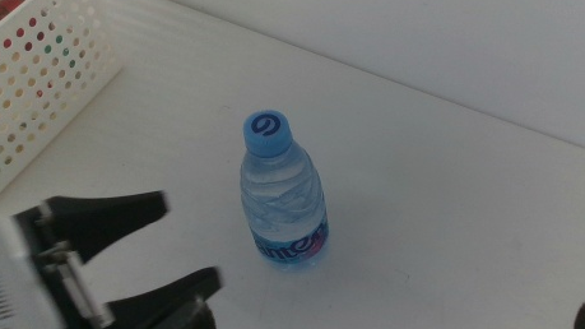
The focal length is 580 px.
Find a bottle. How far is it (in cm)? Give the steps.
Pixel: (283, 199)
Opposite edges: (241, 195), (319, 178)
Size in the image = √((319 - 241)² + (195 - 178)²) = 80 px
Actual size ≈ 6.1 cm
Distance from the camera = focal length · actual size / size in the image = 580 · 6.1 / 80 = 44.2 cm
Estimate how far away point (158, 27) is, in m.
0.692
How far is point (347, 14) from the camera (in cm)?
62.3
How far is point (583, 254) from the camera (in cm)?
52.7
